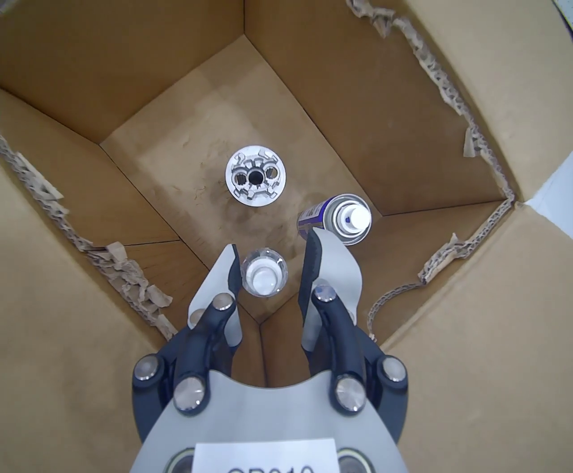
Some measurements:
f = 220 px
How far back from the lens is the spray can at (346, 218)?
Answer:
17.2 cm
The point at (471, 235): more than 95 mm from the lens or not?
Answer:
Yes
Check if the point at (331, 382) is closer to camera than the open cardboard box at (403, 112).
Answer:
Yes
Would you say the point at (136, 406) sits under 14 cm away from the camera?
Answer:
Yes
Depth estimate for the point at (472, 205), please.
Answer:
16.6 cm
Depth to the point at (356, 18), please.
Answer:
13.6 cm
